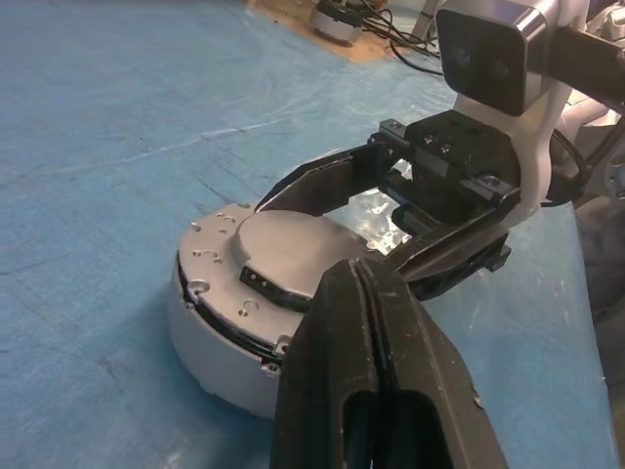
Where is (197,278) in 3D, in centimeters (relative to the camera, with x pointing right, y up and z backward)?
(-3.8, -1.4, -12.7)

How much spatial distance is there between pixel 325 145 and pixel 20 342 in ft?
0.840

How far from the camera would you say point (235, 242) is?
14.0 cm

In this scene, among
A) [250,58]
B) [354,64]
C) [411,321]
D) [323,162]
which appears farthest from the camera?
[354,64]

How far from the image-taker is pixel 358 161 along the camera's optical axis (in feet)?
0.600

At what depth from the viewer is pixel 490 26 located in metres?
0.132

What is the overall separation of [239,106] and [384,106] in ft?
0.649

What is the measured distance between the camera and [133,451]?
12.1 cm

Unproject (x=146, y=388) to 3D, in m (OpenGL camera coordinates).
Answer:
(-0.059, -0.054, -0.137)

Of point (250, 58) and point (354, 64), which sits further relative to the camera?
point (354, 64)

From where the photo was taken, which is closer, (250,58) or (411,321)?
(411,321)

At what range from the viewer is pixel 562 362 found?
0.735 ft

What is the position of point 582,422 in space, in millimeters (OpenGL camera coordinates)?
(136, -94, -195)

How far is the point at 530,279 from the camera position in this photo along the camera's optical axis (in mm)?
282

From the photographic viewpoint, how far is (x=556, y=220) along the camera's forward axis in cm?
38.5

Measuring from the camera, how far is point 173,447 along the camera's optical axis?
126mm

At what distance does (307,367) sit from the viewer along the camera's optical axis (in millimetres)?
63

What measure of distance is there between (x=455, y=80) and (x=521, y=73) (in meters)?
0.030

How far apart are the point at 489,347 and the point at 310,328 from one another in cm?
17.6

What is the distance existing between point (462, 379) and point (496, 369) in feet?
0.526

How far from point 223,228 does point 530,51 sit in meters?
0.126

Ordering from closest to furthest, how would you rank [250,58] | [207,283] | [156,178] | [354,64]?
[207,283] < [156,178] < [250,58] < [354,64]

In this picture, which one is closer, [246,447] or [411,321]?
[411,321]
